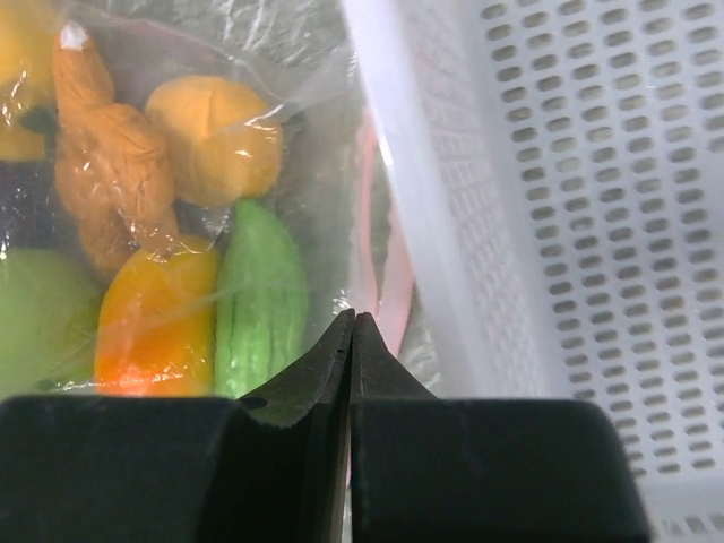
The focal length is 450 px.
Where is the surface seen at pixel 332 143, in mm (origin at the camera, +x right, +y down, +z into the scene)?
(-20, -65, 231)

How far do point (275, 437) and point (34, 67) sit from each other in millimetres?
221

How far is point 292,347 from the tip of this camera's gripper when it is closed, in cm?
9.0

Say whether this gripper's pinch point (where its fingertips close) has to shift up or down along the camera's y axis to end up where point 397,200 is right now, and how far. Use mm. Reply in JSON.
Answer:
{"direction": "up", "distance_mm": 38}

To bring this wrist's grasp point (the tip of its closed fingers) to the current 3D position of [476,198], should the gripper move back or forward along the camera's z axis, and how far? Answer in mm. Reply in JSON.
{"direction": "forward", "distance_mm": 30}

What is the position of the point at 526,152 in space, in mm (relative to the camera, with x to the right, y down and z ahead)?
(75, -56, 212)

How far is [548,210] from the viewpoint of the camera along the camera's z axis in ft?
0.704

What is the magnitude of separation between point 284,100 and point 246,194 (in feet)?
0.204

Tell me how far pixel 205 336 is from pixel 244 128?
0.103 m

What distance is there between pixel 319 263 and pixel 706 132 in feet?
0.632

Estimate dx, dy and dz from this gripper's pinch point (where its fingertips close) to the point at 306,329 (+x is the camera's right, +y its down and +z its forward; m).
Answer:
(-0.030, 0.014, 0.092)

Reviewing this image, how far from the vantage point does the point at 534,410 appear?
34mm

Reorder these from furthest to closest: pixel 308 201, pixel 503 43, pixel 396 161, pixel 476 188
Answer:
pixel 308 201, pixel 503 43, pixel 476 188, pixel 396 161

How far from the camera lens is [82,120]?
179 millimetres

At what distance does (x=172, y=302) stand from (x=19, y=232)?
0.080 m

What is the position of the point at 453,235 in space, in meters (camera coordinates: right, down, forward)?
(0.026, -0.010, 0.140)

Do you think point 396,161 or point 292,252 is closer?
point 396,161

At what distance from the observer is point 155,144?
0.169 m

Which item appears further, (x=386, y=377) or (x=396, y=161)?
(x=396, y=161)

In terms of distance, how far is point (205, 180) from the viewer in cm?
18.5

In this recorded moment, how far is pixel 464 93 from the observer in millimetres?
197

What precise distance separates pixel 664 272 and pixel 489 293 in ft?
0.343

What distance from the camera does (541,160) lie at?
0.210m

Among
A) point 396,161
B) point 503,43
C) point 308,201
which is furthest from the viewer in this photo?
point 308,201

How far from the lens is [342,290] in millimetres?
244

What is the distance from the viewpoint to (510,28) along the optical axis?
20.1cm

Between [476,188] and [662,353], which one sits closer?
[476,188]
